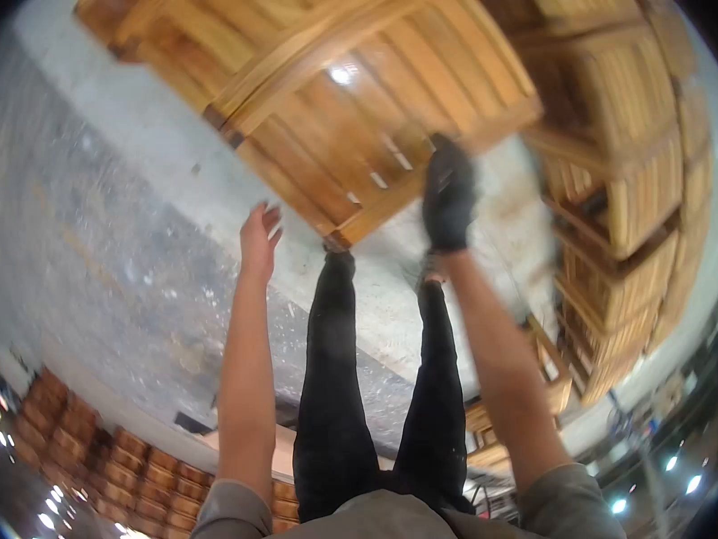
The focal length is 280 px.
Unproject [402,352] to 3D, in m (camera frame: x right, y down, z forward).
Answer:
(0.222, 0.425, 1.362)

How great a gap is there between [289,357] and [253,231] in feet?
3.32

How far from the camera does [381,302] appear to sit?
1156 millimetres

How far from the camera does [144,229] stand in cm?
88.5

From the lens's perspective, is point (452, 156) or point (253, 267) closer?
point (452, 156)

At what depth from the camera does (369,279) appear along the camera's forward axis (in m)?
1.09

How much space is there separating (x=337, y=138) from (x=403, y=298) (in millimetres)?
856

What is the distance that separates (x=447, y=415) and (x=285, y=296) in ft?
2.64

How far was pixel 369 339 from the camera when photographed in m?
1.28

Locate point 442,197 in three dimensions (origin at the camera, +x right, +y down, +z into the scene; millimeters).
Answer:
(104, -90, 325)

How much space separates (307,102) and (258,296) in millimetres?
306

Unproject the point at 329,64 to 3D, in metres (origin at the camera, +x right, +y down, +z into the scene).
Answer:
(-0.040, -0.304, 0.325)

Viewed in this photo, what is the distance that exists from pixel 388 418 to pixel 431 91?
1.87 meters

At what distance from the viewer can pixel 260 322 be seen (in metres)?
0.39

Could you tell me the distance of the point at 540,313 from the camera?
4.117 ft

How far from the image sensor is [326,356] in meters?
0.54

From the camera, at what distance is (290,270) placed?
1.04 m

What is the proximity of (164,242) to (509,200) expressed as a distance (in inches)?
54.46

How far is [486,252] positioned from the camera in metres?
1.03
